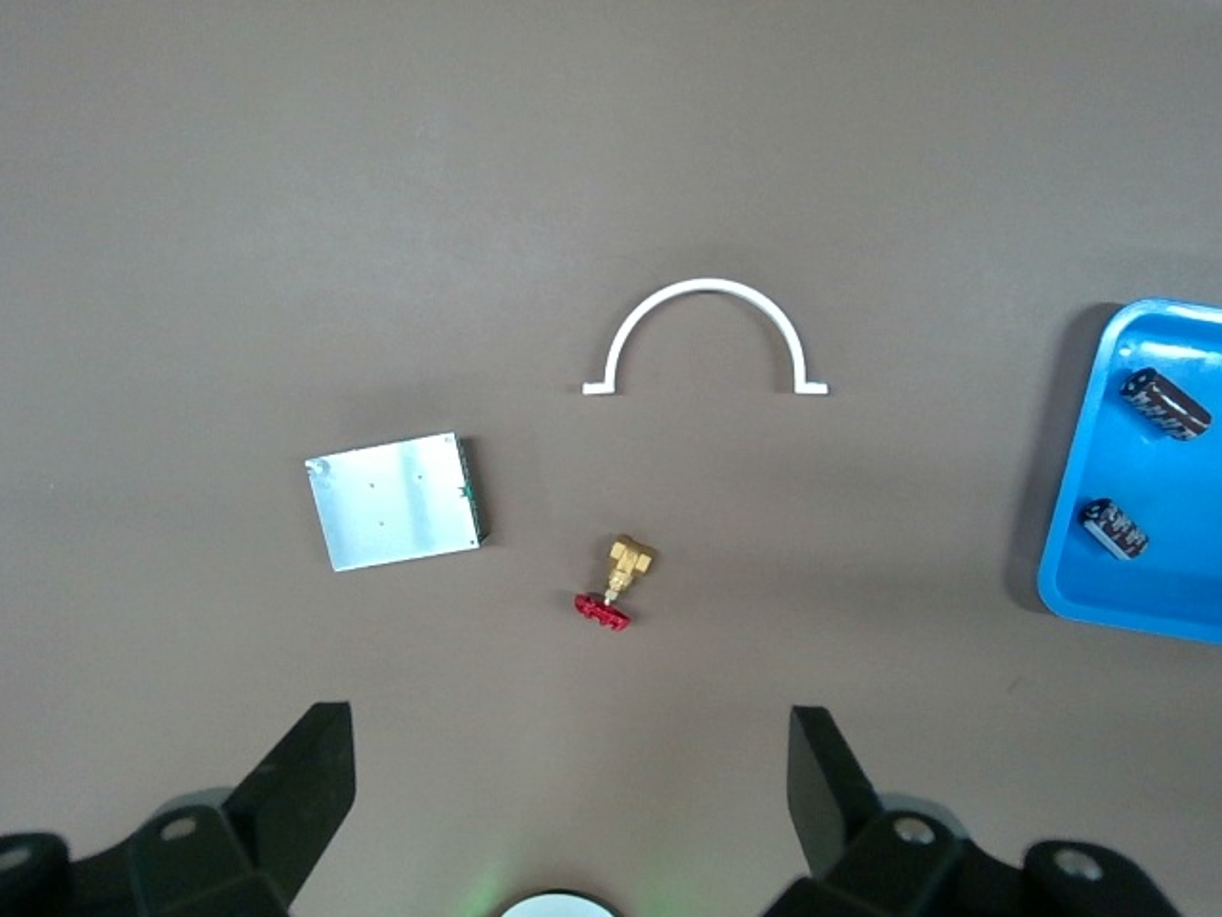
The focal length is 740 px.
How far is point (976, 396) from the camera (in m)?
0.61
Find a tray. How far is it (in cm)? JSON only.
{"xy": [1159, 478], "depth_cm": 61.0}
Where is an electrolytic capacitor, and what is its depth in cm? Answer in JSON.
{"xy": [1100, 516], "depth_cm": 58.6}
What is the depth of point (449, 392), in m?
0.63
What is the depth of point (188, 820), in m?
0.11
